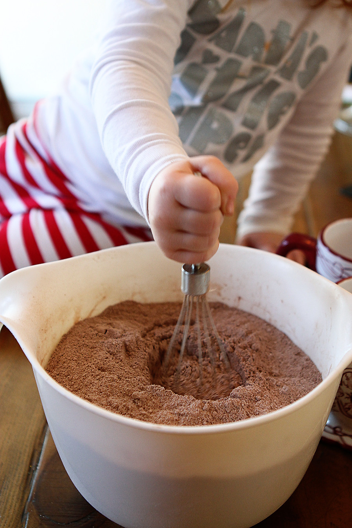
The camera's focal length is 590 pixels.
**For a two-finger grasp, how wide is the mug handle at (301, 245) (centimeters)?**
3.8 cm.

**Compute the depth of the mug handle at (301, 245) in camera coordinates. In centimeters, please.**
62.0 cm.

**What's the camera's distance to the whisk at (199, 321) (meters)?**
0.511 m.

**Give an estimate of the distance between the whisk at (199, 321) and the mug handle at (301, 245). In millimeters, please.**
171 mm.

